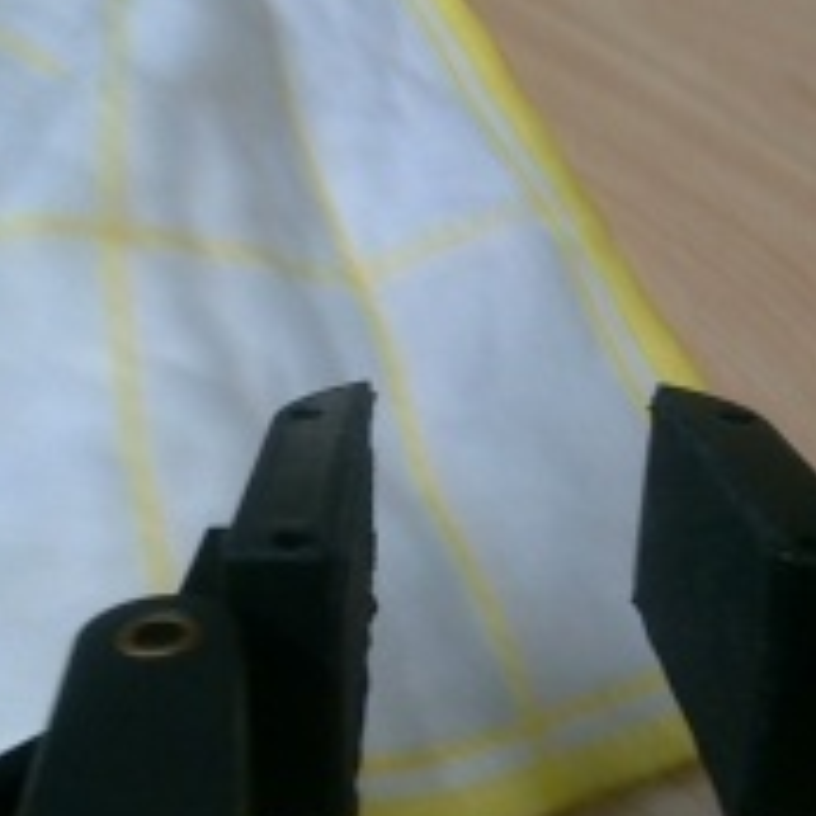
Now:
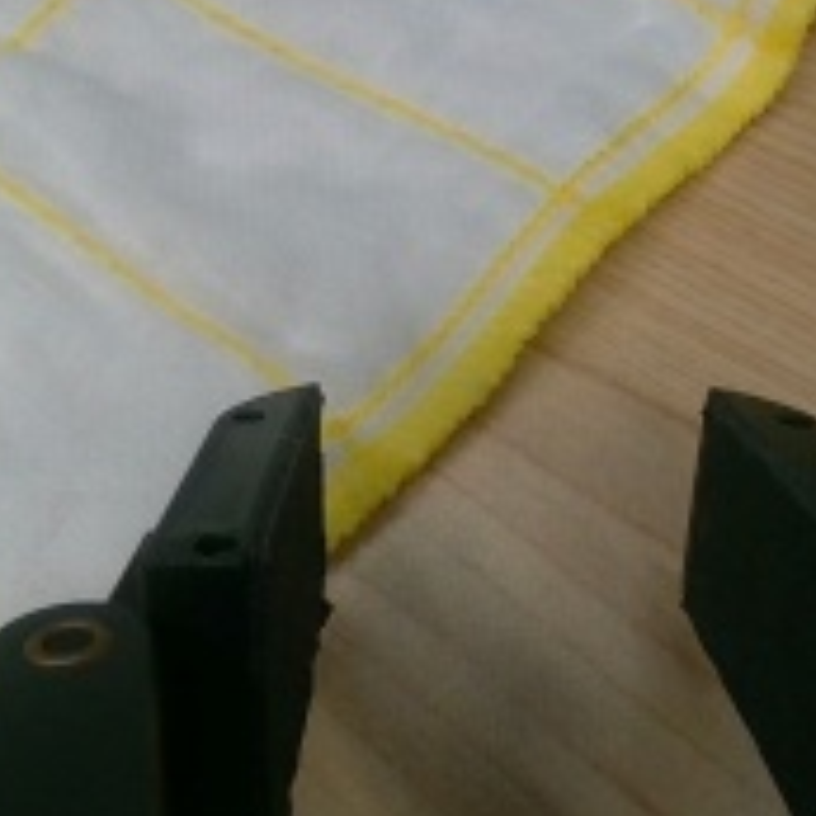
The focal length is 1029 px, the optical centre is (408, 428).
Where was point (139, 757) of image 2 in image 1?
on the gripper
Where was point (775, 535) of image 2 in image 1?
on the gripper
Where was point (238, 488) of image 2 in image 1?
on the gripper
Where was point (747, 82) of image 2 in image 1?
out of view
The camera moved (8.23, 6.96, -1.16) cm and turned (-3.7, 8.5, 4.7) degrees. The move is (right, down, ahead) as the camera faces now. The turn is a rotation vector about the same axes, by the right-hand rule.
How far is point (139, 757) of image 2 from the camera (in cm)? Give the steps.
In image 1: it moves with the camera, so can't triangulate
Depth by eye: about 5.5 cm
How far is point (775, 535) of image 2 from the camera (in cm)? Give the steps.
In image 1: it moves with the camera, so can't triangulate
Depth by eye: about 8.0 cm
